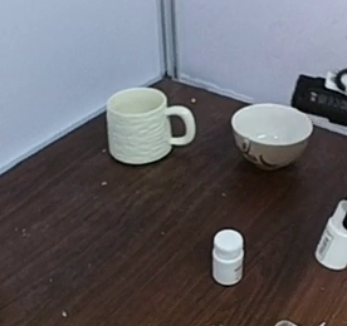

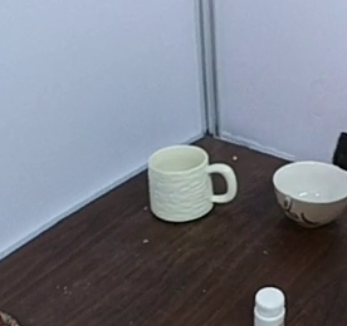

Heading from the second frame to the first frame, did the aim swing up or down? down
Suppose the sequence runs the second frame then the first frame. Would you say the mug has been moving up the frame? yes
